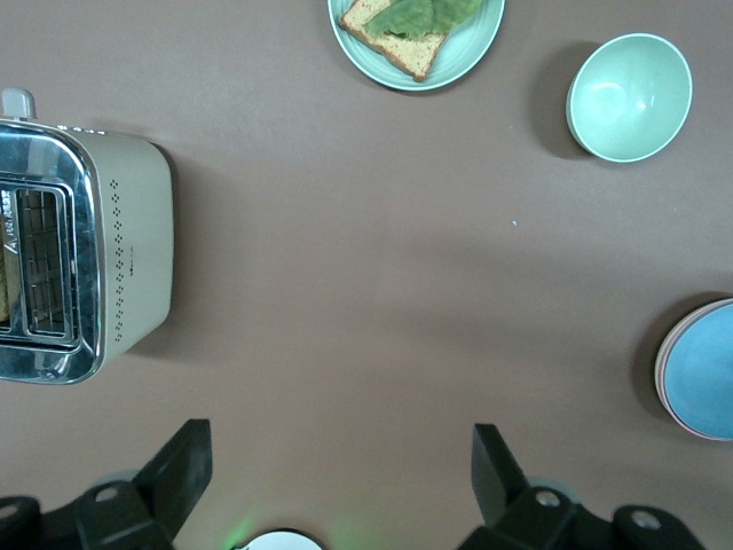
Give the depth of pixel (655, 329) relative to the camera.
Roughly 0.612 m.
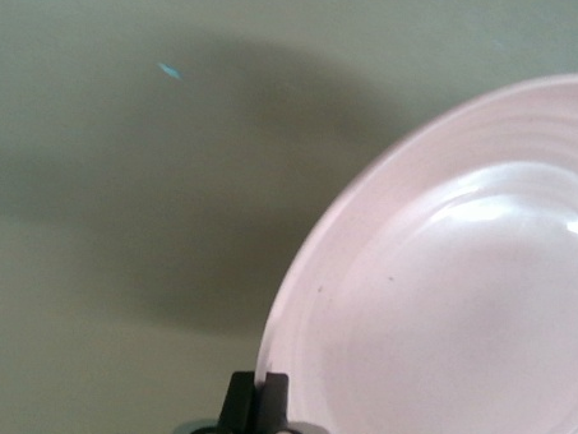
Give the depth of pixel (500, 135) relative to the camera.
Roughly 0.168 m.
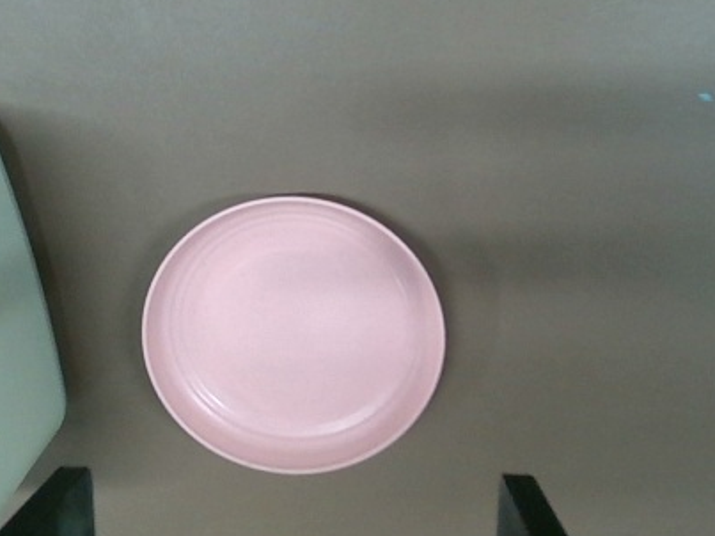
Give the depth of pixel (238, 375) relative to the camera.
Roughly 0.482 m.
